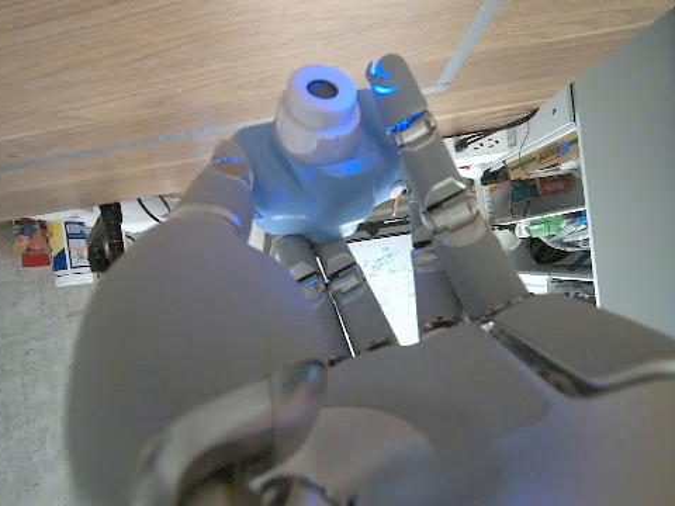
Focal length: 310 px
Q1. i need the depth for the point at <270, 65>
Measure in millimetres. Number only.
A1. 334

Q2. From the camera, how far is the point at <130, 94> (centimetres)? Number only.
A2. 33.6

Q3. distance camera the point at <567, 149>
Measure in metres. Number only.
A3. 1.550

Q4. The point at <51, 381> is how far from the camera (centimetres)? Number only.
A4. 107.2

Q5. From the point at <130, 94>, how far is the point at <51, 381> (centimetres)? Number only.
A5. 126.7

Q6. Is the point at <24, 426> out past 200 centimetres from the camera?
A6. No.

